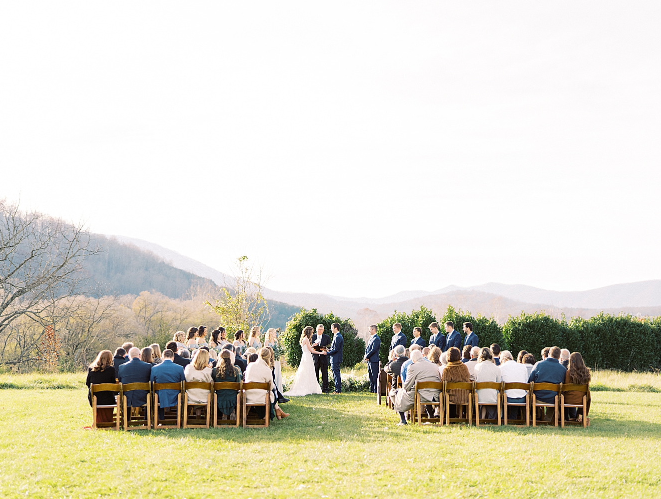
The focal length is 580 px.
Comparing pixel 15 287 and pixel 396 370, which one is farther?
pixel 15 287

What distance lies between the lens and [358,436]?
967 cm

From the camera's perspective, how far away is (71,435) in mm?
9757

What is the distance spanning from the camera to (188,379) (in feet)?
34.7

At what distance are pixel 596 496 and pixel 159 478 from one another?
5022 mm

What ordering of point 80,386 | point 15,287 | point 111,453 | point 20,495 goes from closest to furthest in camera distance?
point 20,495 → point 111,453 → point 80,386 → point 15,287

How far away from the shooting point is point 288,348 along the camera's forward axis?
912 inches

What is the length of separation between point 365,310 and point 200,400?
42.2 metres

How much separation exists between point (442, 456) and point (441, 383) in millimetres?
2670

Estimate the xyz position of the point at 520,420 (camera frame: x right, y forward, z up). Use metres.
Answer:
(3.54, 10.94, -3.19)

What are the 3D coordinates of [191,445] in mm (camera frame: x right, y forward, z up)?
(-2073, 8768, -2935)

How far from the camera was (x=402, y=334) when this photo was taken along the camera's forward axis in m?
15.3

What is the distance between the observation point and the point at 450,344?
635 inches

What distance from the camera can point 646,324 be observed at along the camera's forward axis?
83.6ft

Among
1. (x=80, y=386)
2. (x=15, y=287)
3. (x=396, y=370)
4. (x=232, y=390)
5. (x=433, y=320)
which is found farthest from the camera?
(x=15, y=287)

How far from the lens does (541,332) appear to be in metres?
24.1

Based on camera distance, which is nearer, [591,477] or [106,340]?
[591,477]

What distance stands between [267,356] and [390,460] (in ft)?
12.6

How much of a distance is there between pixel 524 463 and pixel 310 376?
863 cm

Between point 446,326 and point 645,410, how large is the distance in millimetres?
4912

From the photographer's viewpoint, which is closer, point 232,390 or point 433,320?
point 232,390

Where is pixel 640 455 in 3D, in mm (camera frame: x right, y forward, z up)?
(4433, 8407, -2952)

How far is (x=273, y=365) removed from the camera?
13095 millimetres
